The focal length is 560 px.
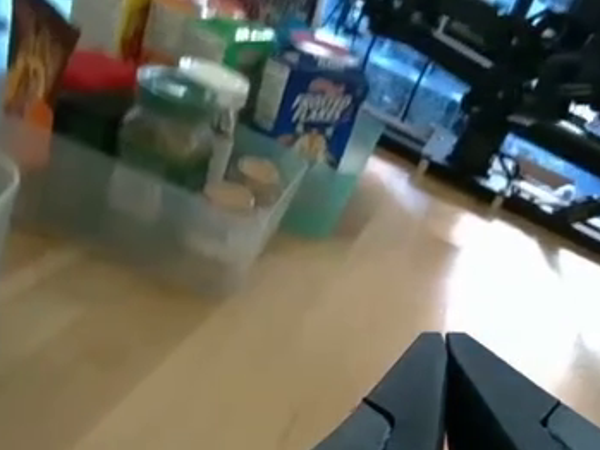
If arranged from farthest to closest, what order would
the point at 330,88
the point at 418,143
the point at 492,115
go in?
1. the point at 418,143
2. the point at 492,115
3. the point at 330,88

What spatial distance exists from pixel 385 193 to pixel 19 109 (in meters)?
0.358

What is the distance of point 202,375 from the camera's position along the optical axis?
0.295 metres

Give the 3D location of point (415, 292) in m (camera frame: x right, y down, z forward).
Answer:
(0.093, 0.055, 0.440)

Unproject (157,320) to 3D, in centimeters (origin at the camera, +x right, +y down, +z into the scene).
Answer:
(-7.7, 5.3, 32.1)

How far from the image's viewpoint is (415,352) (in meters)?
0.092

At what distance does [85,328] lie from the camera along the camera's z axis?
300 millimetres

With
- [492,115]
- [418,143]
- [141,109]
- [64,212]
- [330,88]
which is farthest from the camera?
[418,143]

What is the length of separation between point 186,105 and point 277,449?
183mm

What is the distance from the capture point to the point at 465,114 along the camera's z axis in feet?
2.308

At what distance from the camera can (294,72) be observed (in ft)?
1.368

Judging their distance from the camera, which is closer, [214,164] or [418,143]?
[214,164]

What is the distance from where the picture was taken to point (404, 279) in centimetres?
45.4

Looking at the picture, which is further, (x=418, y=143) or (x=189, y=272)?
(x=418, y=143)

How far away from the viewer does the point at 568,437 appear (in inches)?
2.33

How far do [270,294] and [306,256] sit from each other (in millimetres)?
66

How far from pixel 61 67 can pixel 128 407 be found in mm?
179

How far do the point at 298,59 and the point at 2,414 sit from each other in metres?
0.291

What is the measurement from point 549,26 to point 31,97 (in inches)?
20.80

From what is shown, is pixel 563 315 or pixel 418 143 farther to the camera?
pixel 418 143

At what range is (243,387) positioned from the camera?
0.971 ft

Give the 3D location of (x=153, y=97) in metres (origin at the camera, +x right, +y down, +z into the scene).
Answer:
(-0.075, -0.067, 0.314)

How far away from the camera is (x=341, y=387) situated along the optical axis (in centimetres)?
31.9
